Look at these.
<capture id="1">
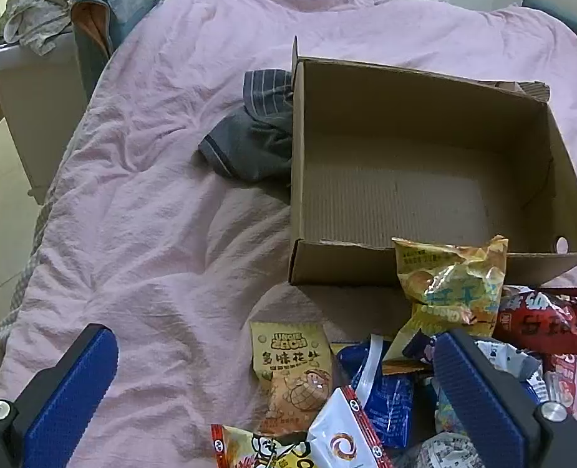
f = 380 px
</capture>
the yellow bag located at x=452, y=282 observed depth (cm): 22.5
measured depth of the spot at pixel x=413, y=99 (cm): 35.4
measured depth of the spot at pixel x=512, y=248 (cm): 36.3
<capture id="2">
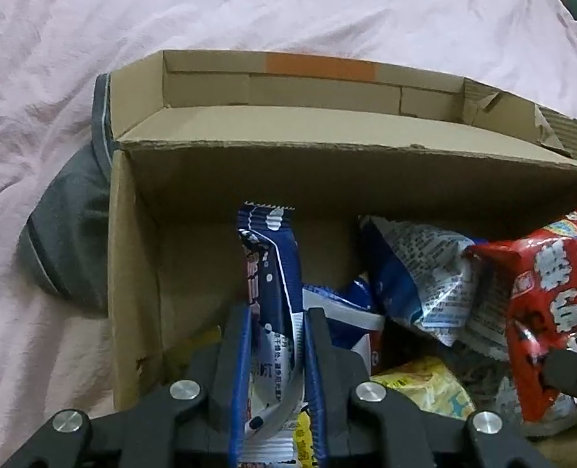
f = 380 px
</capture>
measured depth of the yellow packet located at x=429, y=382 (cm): 16.3
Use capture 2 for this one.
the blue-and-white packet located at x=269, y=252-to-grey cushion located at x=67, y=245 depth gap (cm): 10.9
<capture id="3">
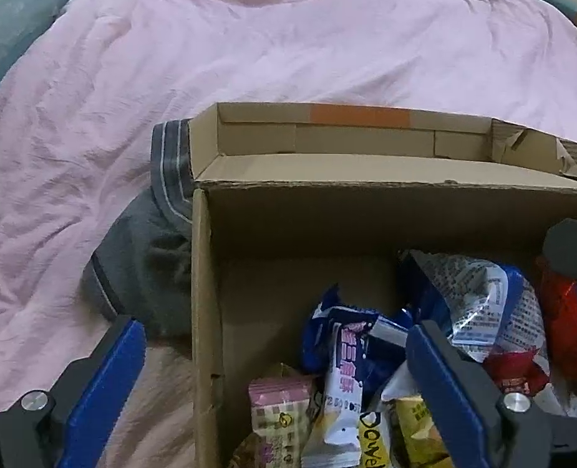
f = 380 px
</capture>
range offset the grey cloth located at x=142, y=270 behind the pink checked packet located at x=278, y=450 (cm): 10.8
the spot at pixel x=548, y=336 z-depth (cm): 19.0
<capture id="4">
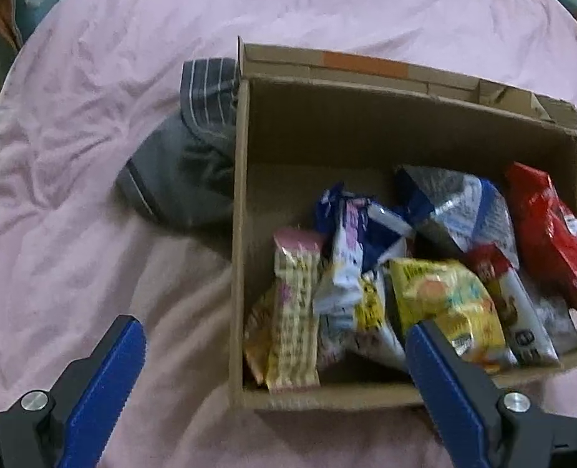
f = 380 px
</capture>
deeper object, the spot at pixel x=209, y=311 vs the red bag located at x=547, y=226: spot at pixel x=209, y=311
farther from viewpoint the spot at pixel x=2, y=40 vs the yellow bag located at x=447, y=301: spot at pixel x=2, y=40
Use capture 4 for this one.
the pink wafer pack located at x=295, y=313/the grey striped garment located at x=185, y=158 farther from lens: grey striped garment
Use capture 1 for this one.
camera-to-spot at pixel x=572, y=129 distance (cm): 56.3
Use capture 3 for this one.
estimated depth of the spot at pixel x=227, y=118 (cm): 32.3
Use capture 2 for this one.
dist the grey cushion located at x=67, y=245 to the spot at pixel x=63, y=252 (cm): 0.6
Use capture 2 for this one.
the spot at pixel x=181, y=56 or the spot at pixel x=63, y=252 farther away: spot at pixel x=181, y=56
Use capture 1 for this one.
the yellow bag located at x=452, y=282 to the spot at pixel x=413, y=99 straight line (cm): 21.0
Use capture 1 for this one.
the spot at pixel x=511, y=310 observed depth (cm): 25.4
